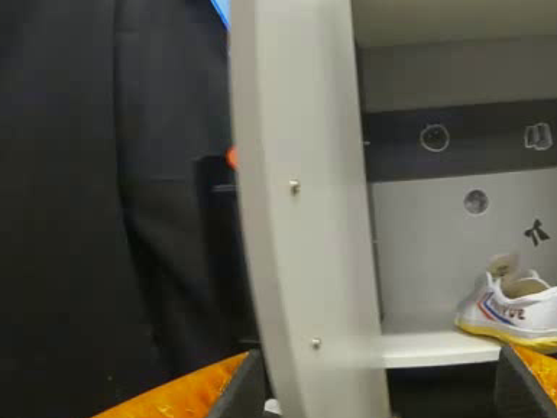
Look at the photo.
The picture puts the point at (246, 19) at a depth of 18.8 cm.
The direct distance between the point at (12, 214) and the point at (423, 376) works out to 78.8 cm.
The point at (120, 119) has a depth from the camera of 100.0 cm.
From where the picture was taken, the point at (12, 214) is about 77.2 cm away.
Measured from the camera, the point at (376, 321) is 43.9 cm away.
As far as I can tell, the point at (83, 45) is 88.2 cm from the camera.
